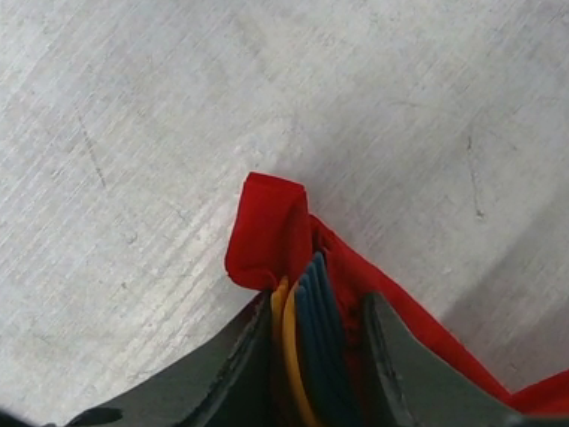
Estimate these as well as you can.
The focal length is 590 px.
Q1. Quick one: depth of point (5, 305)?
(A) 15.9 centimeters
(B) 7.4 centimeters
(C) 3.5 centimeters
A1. A

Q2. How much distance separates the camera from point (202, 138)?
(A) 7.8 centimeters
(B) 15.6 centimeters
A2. B

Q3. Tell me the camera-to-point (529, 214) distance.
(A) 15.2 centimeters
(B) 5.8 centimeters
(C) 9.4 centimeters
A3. A

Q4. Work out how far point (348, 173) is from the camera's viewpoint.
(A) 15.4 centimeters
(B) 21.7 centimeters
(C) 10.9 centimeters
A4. A

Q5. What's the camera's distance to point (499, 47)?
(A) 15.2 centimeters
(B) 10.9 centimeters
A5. A

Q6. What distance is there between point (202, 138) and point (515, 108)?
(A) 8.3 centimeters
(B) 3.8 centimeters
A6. A

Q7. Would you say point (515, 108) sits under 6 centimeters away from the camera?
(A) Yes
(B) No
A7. B

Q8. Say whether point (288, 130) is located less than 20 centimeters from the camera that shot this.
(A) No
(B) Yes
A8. B

